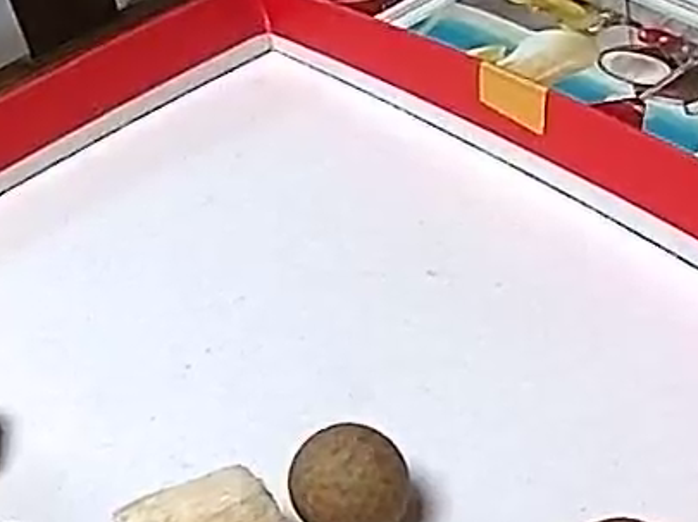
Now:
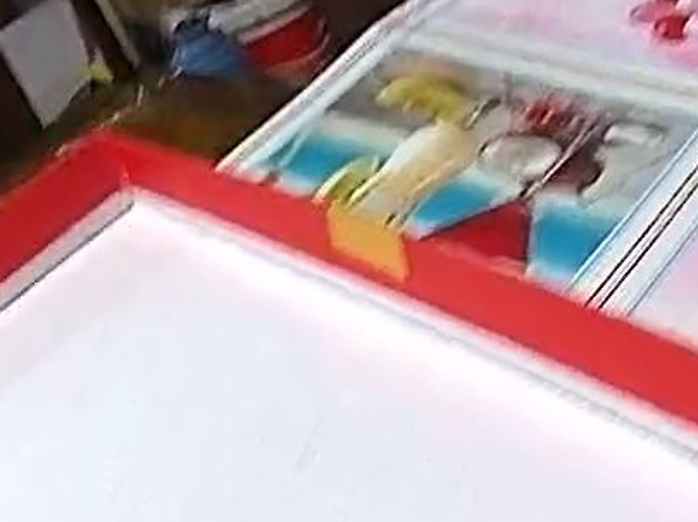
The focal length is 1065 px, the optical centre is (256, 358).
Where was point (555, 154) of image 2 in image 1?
[667, 70]
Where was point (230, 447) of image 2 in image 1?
[363, 252]
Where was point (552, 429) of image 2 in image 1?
[659, 276]
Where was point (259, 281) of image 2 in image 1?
[393, 126]
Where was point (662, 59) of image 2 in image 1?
out of view
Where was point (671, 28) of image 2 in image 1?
out of view
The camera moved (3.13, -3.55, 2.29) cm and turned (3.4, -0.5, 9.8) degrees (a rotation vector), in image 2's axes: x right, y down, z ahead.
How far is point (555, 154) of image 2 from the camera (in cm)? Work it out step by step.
In image 1: (667, 70)
Lens distortion: too large to triangulate
Depth by eye ≈ 29.5 cm
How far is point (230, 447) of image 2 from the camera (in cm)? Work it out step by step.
In image 1: (363, 252)
Lens distortion: small
Without the rotation = (363, 252) rotated by (-3.4, 0.5, -9.8) degrees = (358, 298)
Disparity in y = 298 − 447 = -149 px
Pixels from centre = 298 − 358 = -60 px
Depth = (focal length × move down − pixels from centre × move ahead) ÷ disparity = (1065 × (-3.55) − (-60) × 2.29) ÷ (-149) = (-3780.75 − (-137.4)) ÷ (-149) = -3643.35 ÷ (-149) = 24.5 cm
